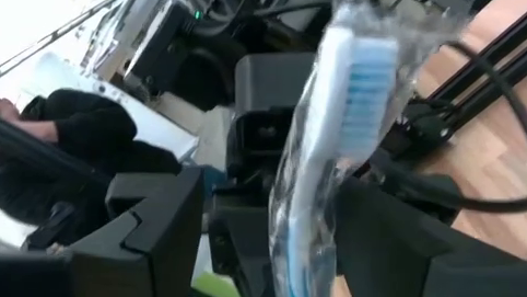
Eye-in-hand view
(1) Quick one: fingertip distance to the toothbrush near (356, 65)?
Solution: approx 4.9 centimetres
